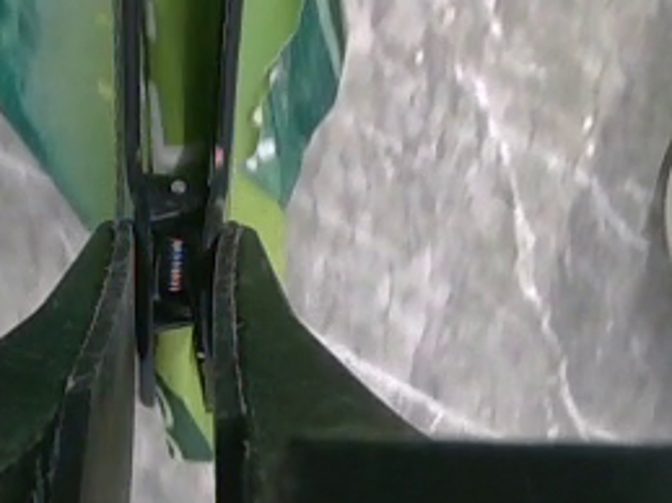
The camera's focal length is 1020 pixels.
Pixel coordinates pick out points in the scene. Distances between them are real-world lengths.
What's the straight distance from point (605, 333) over to point (647, 257)? ~3.5 cm
Need the closer of point (626, 436) and point (346, 325) to the camera. It looks like point (346, 325) is nearer.
If you measured straight from point (626, 436) to point (125, 252) with a ruler, what would you get? Around 37.1 cm.
Say the depth of point (125, 252). I'd say 12.9 cm.
i need the depth for point (572, 177) The camera is 40.7 cm from point (572, 177).
